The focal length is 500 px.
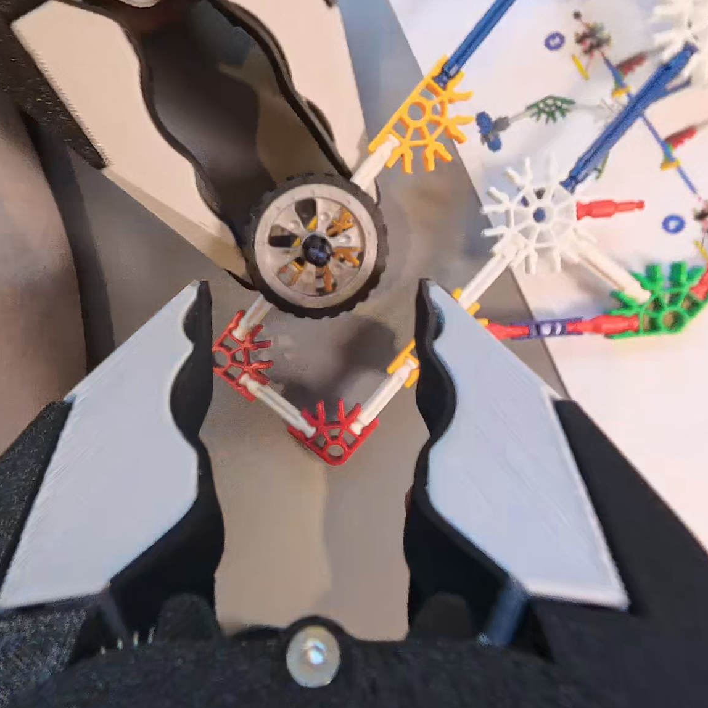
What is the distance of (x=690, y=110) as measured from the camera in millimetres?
172

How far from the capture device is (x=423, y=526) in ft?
0.24

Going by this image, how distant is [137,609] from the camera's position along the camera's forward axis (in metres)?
0.06

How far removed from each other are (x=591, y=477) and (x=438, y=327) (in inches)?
1.89

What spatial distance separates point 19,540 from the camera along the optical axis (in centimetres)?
6.5

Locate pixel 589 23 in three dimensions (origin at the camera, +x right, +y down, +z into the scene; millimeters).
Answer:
(83, -118, 178)

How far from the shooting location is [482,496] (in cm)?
7.6

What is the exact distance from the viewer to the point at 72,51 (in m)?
0.13

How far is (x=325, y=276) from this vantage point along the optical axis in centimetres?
15.6

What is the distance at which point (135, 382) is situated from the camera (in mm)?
92

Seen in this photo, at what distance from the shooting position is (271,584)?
0.659 ft

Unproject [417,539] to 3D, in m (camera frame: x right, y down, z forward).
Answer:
(0.009, 0.028, 0.077)

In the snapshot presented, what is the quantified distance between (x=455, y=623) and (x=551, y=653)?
0.035ft

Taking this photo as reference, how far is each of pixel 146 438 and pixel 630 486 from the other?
77 mm

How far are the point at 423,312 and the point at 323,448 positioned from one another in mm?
77

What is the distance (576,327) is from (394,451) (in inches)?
3.04

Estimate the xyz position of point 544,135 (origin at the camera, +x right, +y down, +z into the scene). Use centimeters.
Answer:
(6.8, -7.9, 18.1)
